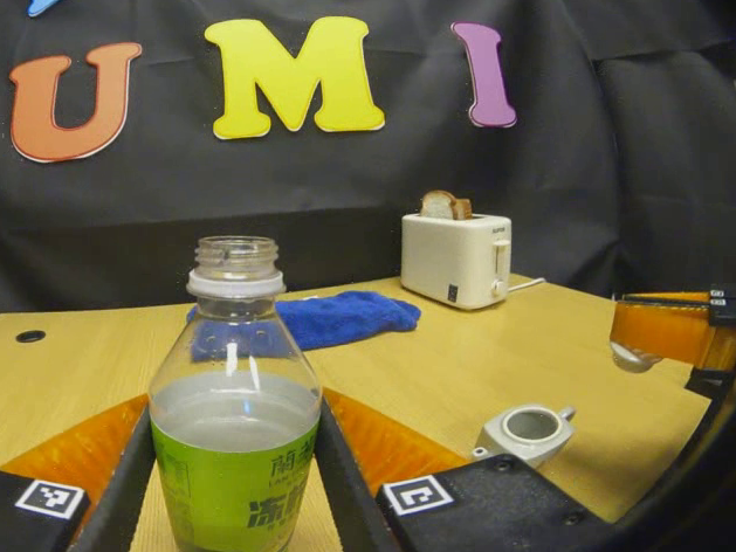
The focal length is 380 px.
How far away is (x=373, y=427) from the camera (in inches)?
4.82

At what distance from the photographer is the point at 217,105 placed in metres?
0.546

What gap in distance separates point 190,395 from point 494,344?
44.4cm

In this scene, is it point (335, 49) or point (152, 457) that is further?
point (335, 49)

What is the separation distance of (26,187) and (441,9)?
1.042 metres

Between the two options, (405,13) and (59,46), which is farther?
(405,13)

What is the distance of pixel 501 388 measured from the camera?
1.213 feet

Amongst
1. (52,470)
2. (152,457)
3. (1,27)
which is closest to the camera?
(52,470)

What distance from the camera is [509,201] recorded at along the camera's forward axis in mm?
811

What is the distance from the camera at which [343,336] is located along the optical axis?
496 millimetres

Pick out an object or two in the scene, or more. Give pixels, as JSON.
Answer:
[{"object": "teapot lid", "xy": [630, 356]}, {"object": "small white teapot", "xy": [528, 429]}, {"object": "clear water bottle", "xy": [233, 447]}]

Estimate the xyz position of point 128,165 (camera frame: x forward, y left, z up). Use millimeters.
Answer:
(506, 399, 217)

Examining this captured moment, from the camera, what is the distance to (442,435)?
0.300 meters

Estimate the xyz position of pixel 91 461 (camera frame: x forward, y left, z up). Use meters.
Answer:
(0.075, 0.073, -0.068)

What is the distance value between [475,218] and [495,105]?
352mm

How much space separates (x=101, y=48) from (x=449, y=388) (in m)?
0.848

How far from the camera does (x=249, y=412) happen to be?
0.102 meters

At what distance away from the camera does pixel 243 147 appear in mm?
580
